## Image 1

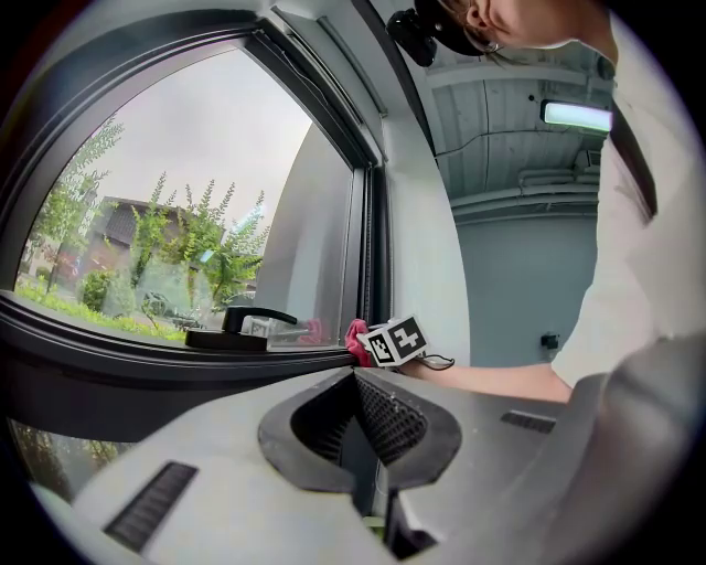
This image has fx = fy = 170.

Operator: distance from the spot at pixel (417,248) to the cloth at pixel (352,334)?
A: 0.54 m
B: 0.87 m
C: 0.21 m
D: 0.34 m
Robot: D: 0.34 m
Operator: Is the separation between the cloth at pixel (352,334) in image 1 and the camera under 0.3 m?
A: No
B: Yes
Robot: A: No
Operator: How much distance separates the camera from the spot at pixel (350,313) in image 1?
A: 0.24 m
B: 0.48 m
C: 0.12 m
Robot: B: 0.48 m
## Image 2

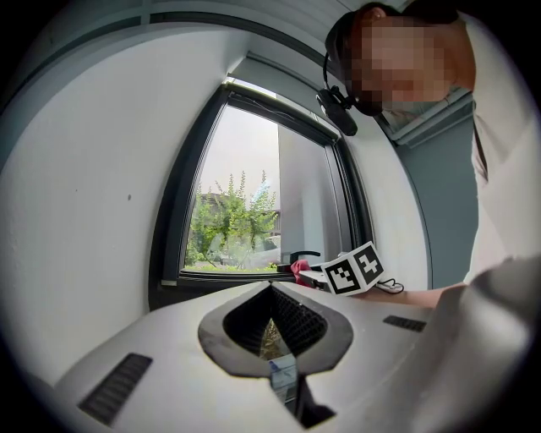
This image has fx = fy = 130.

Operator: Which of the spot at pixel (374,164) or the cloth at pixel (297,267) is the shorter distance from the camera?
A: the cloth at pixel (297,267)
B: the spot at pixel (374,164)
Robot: A: the cloth at pixel (297,267)
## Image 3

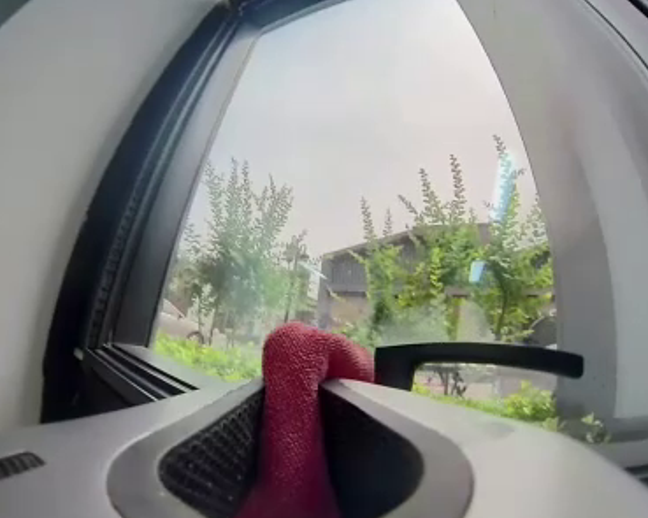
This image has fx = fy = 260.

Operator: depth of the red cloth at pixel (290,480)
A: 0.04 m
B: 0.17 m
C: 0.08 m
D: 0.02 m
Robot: C: 0.08 m
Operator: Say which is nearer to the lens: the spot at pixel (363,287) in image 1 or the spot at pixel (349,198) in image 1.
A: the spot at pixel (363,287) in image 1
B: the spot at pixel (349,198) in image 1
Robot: A: the spot at pixel (363,287) in image 1
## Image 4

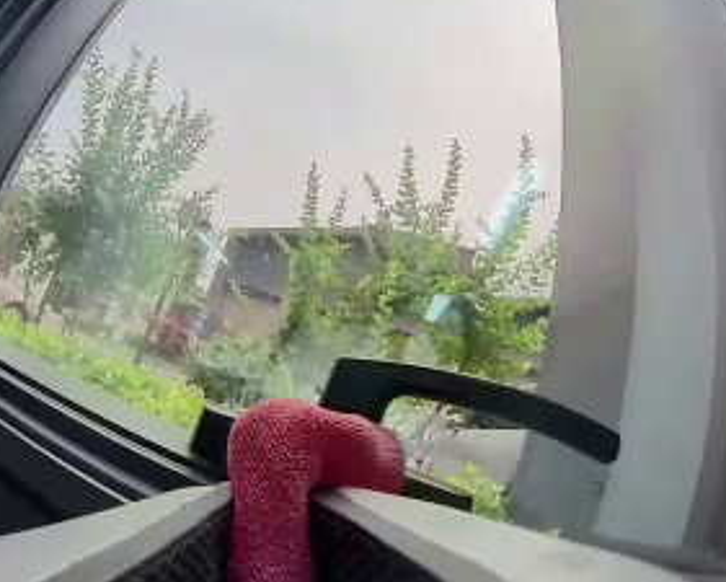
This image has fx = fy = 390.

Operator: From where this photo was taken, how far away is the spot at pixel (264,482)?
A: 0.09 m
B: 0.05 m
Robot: A: 0.09 m
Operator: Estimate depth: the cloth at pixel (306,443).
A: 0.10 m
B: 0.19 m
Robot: A: 0.10 m
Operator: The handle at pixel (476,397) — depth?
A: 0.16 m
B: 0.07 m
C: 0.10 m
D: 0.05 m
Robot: A: 0.16 m
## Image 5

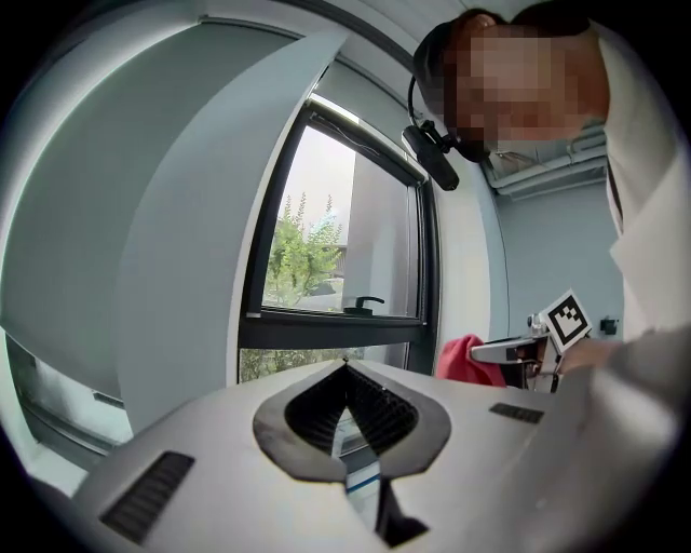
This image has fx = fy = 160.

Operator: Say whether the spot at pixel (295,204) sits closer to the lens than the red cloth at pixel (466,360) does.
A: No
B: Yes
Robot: A: No
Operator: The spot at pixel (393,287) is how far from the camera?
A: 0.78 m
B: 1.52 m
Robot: A: 0.78 m
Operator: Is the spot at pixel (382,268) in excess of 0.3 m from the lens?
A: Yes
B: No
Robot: A: Yes
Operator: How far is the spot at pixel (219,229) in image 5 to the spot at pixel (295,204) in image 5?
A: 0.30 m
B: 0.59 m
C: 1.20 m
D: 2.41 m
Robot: A: 0.30 m
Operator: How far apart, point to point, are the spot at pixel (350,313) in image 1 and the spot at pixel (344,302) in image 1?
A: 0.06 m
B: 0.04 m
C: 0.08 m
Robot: B: 0.04 m
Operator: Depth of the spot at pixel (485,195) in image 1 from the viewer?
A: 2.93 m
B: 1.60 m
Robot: B: 1.60 m
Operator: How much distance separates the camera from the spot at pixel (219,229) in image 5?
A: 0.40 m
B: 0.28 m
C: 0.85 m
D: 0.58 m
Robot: B: 0.28 m
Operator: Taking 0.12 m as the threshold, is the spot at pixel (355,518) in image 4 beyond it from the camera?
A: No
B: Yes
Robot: A: No
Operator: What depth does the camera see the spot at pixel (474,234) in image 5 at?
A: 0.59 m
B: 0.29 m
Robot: A: 0.59 m
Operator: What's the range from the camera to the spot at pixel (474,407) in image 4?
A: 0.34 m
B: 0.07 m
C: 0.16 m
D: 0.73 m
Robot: C: 0.16 m
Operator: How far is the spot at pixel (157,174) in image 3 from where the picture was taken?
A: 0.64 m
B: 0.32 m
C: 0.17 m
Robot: B: 0.32 m
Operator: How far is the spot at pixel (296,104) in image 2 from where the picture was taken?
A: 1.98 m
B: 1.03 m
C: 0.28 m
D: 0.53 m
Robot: D: 0.53 m
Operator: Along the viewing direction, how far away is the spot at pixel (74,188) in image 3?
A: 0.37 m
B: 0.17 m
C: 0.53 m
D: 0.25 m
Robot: D: 0.25 m
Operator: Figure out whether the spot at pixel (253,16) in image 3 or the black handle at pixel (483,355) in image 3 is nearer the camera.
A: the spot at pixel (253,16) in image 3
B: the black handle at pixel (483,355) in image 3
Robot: B: the black handle at pixel (483,355) in image 3
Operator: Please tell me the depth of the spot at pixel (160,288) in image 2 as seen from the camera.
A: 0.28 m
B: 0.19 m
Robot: B: 0.19 m
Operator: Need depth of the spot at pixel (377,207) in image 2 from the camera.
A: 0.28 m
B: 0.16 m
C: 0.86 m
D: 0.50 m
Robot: D: 0.50 m
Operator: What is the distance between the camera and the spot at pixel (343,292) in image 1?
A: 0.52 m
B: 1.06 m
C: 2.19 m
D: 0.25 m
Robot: A: 0.52 m
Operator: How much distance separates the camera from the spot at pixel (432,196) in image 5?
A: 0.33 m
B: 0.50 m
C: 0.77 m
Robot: C: 0.77 m
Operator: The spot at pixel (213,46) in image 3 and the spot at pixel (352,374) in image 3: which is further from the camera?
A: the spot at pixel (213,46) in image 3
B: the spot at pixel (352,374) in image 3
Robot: A: the spot at pixel (213,46) in image 3
